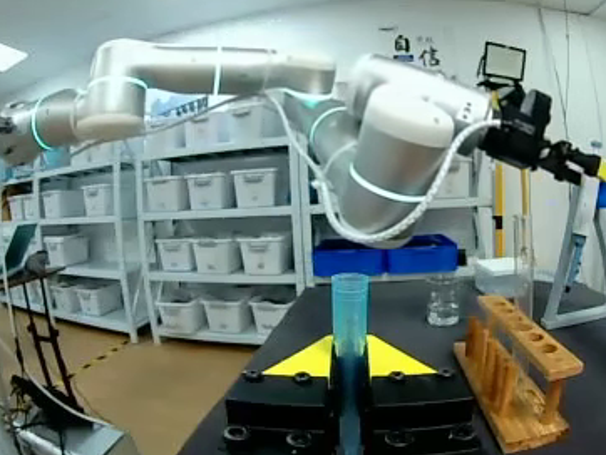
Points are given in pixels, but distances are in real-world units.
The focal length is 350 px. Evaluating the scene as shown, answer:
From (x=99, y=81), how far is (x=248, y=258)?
1733 millimetres

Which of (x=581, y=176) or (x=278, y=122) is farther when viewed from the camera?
(x=278, y=122)

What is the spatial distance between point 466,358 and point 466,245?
2.230 meters

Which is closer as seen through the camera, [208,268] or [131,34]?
[208,268]

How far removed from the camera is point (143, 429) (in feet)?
4.426

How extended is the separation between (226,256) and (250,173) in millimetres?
548

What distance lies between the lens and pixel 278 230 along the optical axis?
8.579 feet

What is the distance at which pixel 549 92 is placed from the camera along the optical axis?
2.165 m

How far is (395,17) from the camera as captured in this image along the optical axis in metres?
2.388

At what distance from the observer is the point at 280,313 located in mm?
2190

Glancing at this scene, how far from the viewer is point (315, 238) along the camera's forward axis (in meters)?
2.415

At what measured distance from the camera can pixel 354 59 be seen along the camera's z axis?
2.480m

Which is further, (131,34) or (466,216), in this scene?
(131,34)

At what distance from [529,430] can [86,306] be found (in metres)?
3.235

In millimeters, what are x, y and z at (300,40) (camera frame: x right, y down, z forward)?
(-58, -1484, 2552)

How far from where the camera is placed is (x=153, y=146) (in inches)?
91.41

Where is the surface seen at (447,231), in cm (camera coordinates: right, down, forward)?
(105.7, 3.6, 244.4)

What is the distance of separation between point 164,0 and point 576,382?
317.1 cm

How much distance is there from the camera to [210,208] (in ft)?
7.506

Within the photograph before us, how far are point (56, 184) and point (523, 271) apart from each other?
13.057 ft

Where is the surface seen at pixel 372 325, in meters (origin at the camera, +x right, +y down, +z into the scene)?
(0.125, 0.182, 0.629)

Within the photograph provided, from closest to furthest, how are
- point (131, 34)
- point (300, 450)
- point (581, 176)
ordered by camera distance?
point (300, 450) → point (581, 176) → point (131, 34)

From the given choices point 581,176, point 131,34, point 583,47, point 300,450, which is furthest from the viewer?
point 131,34
